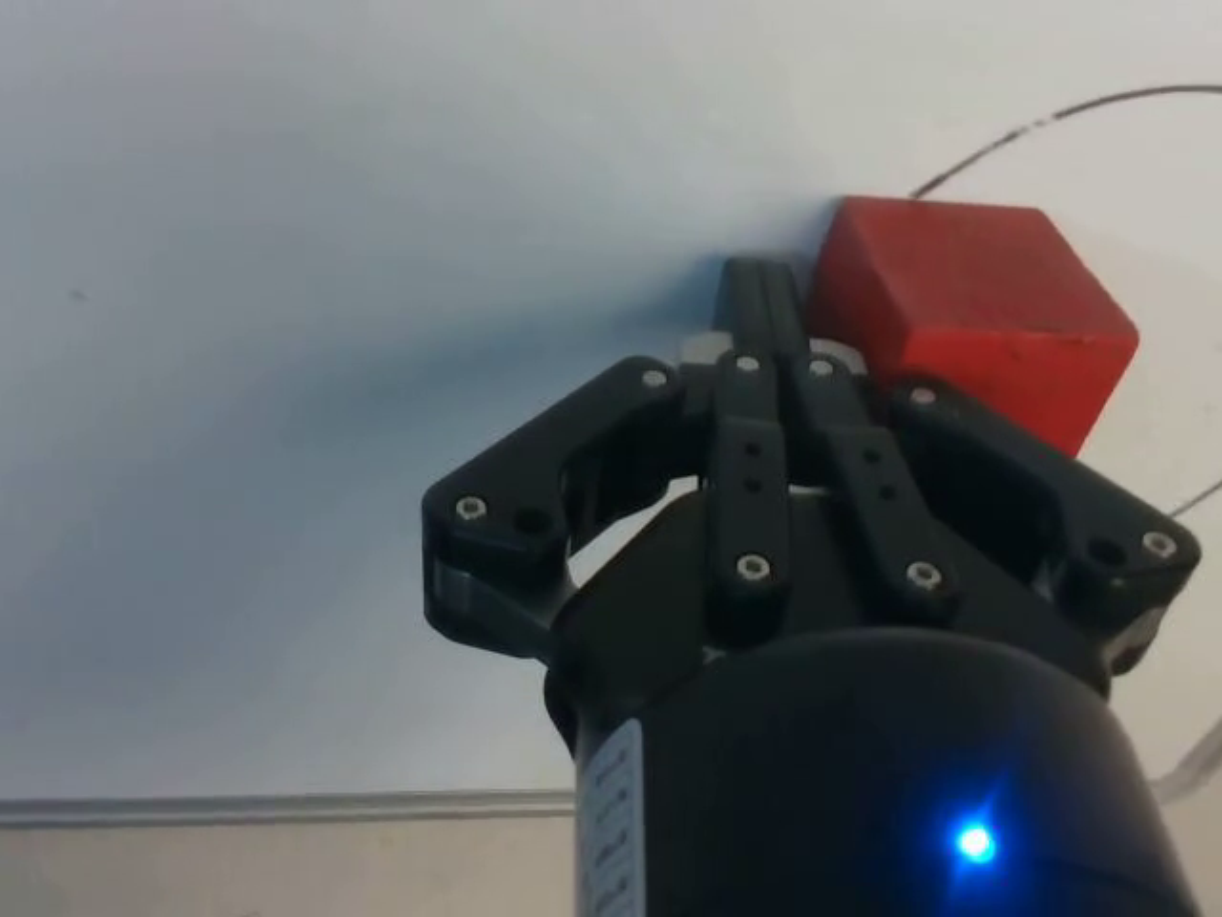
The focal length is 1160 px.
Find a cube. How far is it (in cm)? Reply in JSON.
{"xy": [974, 314], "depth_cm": 22.4}
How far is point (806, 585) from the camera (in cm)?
14.6
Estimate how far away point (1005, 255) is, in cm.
25.2
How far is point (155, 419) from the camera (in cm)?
27.7
